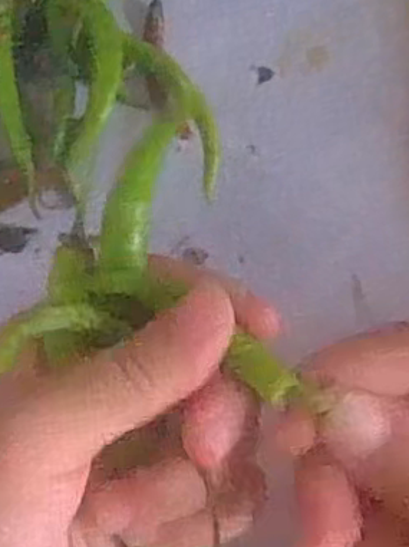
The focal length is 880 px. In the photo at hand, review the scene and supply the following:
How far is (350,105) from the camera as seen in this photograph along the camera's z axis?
49.3 cm

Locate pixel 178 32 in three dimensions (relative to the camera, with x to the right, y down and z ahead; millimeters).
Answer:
(-14, -134, 482)

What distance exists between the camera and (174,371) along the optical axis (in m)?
0.20

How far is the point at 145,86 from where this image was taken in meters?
0.48

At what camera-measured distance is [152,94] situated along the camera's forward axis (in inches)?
19.01

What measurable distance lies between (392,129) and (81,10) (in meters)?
0.18

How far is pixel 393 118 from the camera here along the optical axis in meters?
0.49

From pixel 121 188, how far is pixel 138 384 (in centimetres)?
4.9

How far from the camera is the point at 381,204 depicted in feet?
1.63

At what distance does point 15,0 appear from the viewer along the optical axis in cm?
46.6

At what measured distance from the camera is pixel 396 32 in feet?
1.61

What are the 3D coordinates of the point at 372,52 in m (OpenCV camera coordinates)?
(0.092, -0.123, 0.490)

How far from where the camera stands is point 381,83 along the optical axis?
0.49 meters

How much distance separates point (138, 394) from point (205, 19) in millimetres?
334

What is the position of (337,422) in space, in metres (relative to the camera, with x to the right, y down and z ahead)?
(0.029, 0.032, 0.196)

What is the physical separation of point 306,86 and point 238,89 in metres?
0.04

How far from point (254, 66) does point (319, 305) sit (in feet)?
0.45
